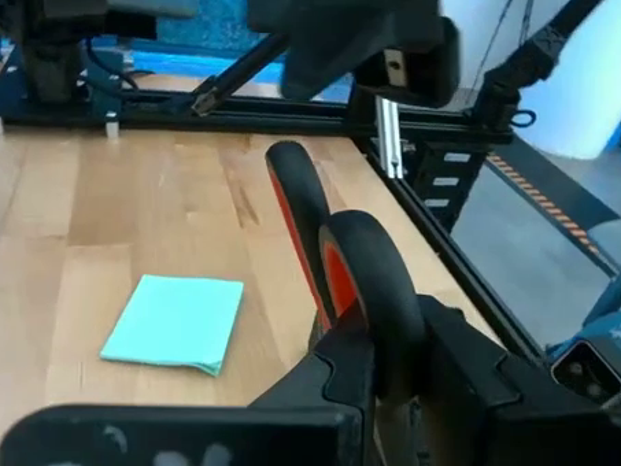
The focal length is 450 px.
I'd like the distance from the camera to the red handles near (355, 256). A rough figure will do. Answer: 9 cm
Estimate the distance from the camera to point (246, 200). A rough figure will do. Answer: 45 cm
Could you work out the distance between the red handles near (355, 256) and point (451, 409)? A rough figure will do. Answer: 3 cm
Depth estimate for point (385, 203), please. A rough figure will do. Answer: 50 cm
So how far away from us is point (247, 372) in this picture? A rough figure will do. Answer: 30 cm
